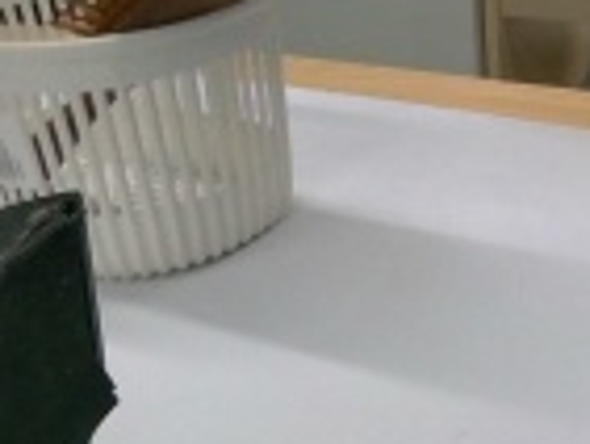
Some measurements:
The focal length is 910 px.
- Please tell me the depth of pixel (278, 333) as seen from the camera. Roughly is fine.
- 33 centimetres.
- Which is nearer in depth, pixel (420, 404) or pixel (202, 169)?
- Pixel (420, 404).
- How far would I have to move to get from pixel (278, 333) to pixel (420, 404) in a straight line? Roughly is fine.
- 7 centimetres.
- Pixel (311, 224) or pixel (177, 349): which one is nearer the camera?
- Pixel (177, 349).
- Estimate the distance that separates pixel (27, 182) and pixel (202, 169). Roughly is fine.
- 6 centimetres.
- How far off is pixel (2, 157) from whoever took this picture? Roughly is fine.
- 35 centimetres.
- Please report the distance between the lens and pixel (27, 182). Roughly is fine.
- 36 centimetres.
